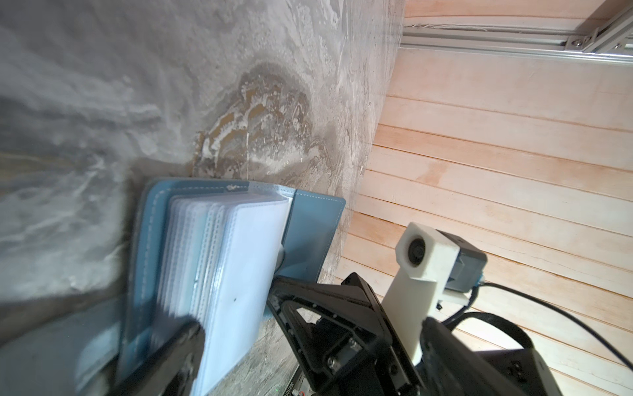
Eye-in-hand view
Prompt: Between the spot at pixel (497, 232) and the spot at pixel (242, 140), which is nearer the lens?
Response: spot at pixel (242, 140)

Prompt: Can you tell how far the spot at pixel (106, 203) is from the camera, in centimeters? Digits only.
Response: 6.7

Prompt: The spot at pixel (413, 338) — depth, in centimeters? Digits only.
Response: 15.5

Prompt: From the spot at pixel (415, 382), how far is the spot at pixel (496, 344), in centimeters? Digits only.
Response: 63.5

